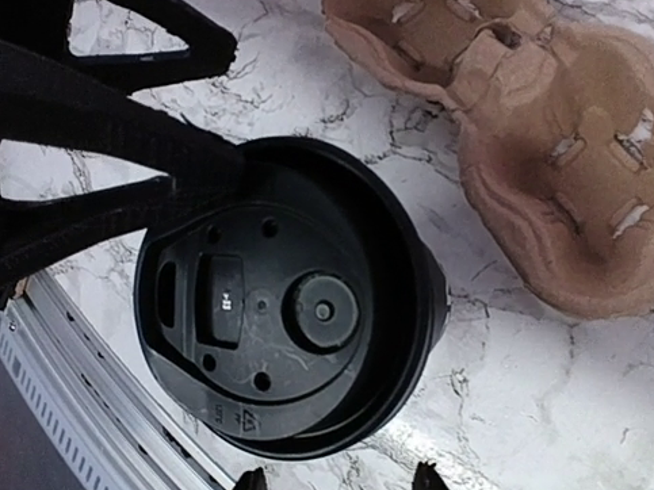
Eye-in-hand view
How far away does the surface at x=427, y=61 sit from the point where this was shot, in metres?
0.227
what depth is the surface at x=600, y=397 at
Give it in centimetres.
17.6
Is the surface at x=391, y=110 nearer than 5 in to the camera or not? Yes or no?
No.
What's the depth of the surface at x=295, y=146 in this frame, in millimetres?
121
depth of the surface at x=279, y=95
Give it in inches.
10.5
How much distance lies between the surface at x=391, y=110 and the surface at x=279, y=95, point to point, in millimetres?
72
